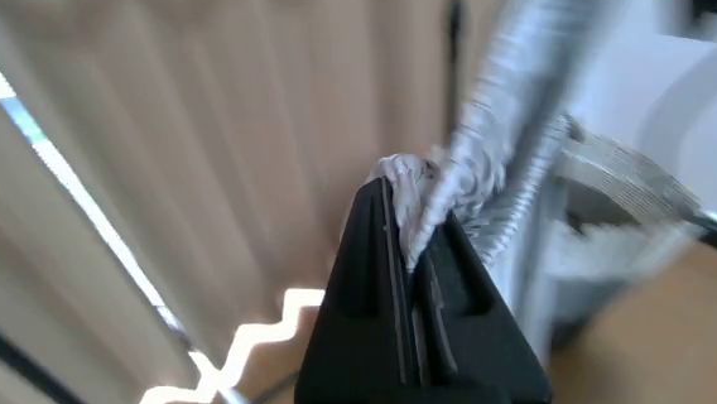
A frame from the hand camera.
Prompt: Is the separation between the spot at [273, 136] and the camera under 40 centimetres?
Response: No.

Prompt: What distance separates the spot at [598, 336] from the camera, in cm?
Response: The camera is 100.6 centimetres from the spot at [598, 336].

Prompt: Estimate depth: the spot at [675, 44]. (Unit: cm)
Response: That's 111.6 centimetres.

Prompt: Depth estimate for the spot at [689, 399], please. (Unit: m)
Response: The depth is 0.890 metres.

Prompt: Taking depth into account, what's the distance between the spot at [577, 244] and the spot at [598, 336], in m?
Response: Just about 0.439 metres.

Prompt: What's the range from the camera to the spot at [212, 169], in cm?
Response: The depth is 77.9 centimetres.

